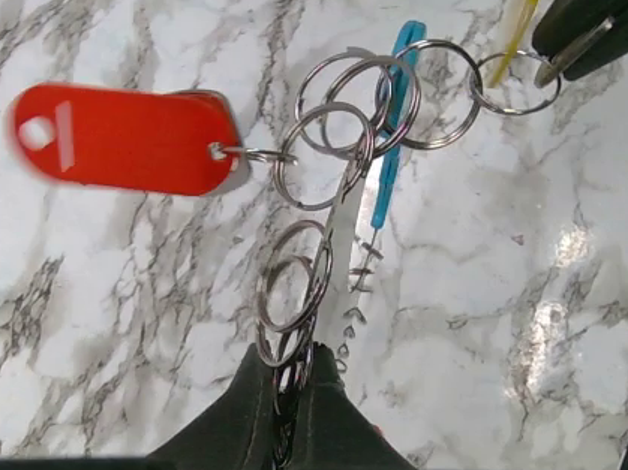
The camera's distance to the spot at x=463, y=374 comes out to 35.9 cm.
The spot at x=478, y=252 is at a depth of 38.1 cm.
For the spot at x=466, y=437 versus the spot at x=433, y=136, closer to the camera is the spot at x=466, y=437.
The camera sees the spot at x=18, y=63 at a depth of 43.5 cm.
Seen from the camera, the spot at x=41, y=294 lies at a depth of 38.4 cm.
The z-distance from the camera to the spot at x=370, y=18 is 43.5 cm.
